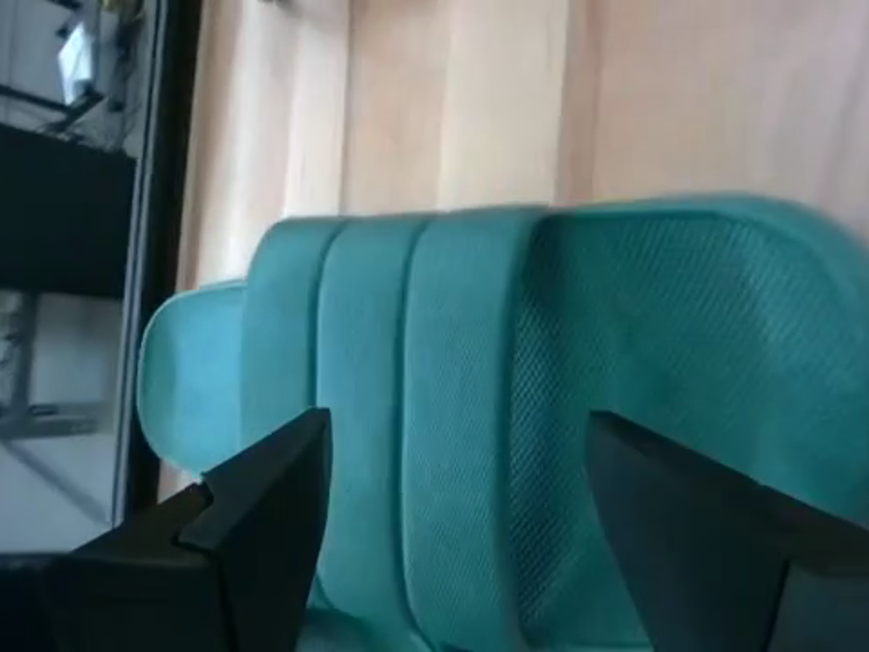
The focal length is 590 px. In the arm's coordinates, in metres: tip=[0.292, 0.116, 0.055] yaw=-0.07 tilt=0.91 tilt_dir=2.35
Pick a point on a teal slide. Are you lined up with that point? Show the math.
Teal slide: at (697, 314)
Going straight down, the gripper lands at: (479, 434)
Gap right in the image: about 0.035 m
Gap up in the image: about 0.022 m
Image right, in the arm's axes = (cos(yaw), sin(yaw)) = (cos(-0.07), sin(-0.07)) = (0.998, -0.070)
Image up, in the arm's axes = (-sin(yaw), cos(yaw)) = (0.070, 0.998)
Move = gap right * image right + gap up * image up = 0.035 * (0.998, -0.070) + 0.022 * (0.070, 0.998) = (0.036, 0.020) m
New position = tip + move = (0.292, 0.116) + (0.036, 0.020) = (0.328, 0.136) m
Distance to move = sqrt(0.036^2 + 0.020^2) = 0.041 m
Lined up (within 0.02 m)? 0.041 >= 0.02, so no
